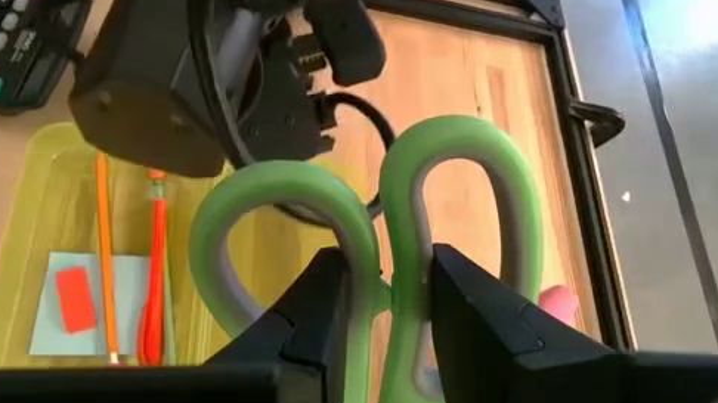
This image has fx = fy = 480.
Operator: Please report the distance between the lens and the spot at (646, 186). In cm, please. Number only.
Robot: 182
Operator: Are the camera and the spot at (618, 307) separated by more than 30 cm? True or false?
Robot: true
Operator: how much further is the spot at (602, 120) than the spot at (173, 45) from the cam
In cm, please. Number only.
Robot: 40
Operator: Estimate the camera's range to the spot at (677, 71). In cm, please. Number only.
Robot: 209
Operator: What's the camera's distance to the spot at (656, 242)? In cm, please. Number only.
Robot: 175
